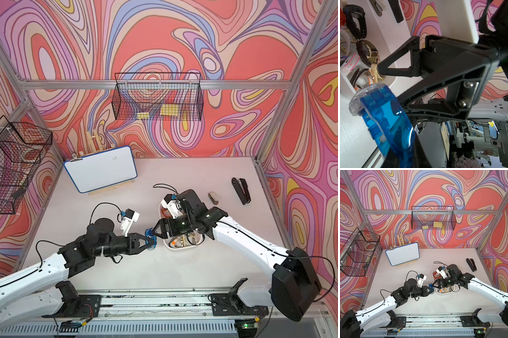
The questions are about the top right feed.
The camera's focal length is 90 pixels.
**What's the camera's distance to point x=400, y=47? No need to be exact. Answer in a sentence.**
Along the camera's viewing axis, point x=400, y=47 is 6 inches out.

**Can you measure point x=366, y=51 to point x=443, y=136? No need to be exact. Answer in a sentence.**
As the crow flies, point x=366, y=51 to point x=443, y=136 is 31 inches.

**Is point x=369, y=12 in front of point x=397, y=55, as seen from the camera? Reply YES or NO.**
NO

